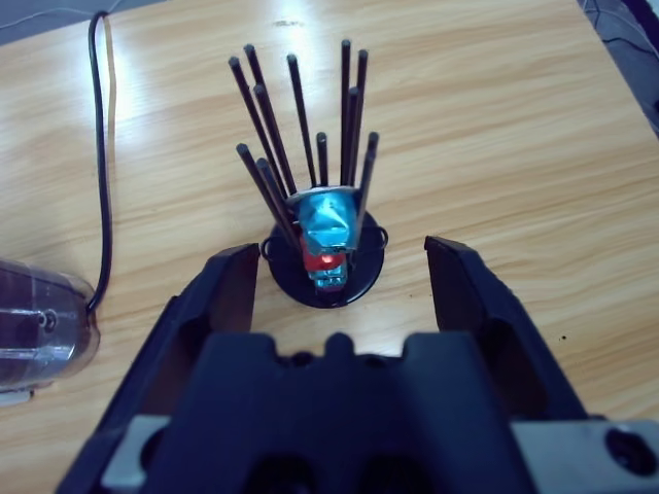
**Please report the distance between the lens and the surface at x=403, y=23. Use cm.**
about 36 centimeters

**Say the depth of the surface at x=59, y=457. Use cm.**
about 25 centimeters

**How far does the camera sit from the surface at x=318, y=330 in cm?**
about 28 centimeters

**Kindly provide the distance between the surface at x=59, y=457 and the surface at x=637, y=78. Use cm.**
about 207 centimeters

**How far away does the surface at x=637, y=78 sit from the point where this was shot in cm?**
about 126 centimeters

**Please report the distance between the lens and the surface at x=131, y=190. Use cm.**
about 31 centimeters

